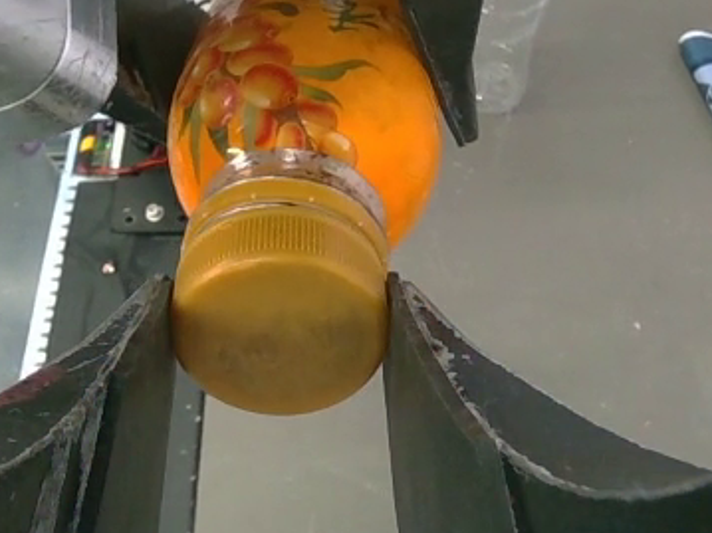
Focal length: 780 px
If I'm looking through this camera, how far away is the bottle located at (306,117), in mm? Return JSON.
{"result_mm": 152}
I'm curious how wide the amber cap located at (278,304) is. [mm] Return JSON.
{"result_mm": 36}
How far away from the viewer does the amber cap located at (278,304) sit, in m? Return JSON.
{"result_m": 0.131}
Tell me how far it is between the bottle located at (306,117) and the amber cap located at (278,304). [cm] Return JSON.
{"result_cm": 3.9}
